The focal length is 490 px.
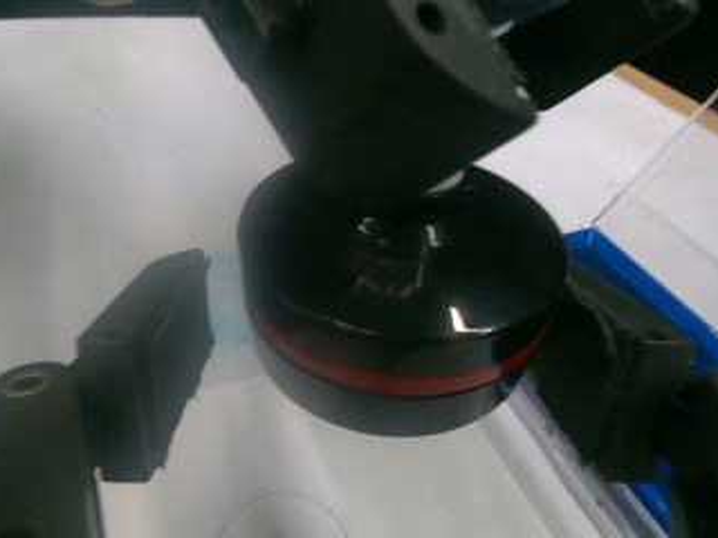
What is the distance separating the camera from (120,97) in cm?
28.3

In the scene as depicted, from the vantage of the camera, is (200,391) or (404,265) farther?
(200,391)

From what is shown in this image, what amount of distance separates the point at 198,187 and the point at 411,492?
0.168 meters

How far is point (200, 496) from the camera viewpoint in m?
0.135

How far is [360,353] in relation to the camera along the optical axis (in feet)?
0.264

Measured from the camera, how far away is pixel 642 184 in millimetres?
313

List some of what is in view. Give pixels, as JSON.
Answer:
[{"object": "red band", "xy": [404, 382]}]

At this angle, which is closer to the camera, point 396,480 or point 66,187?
point 396,480

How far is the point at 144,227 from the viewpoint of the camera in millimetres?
209

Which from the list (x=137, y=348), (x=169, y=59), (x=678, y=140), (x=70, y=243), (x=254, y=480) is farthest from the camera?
(x=678, y=140)

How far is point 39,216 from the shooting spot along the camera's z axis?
0.663ft

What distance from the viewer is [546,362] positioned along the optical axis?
0.092 meters

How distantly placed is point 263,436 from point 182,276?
8.2 centimetres

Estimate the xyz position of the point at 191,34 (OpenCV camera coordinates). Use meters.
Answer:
(-0.129, -0.181, 0.365)

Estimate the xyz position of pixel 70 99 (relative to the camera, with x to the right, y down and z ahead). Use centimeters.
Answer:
(-17.0, -10.0, 27.2)

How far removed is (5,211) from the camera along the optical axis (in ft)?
0.658
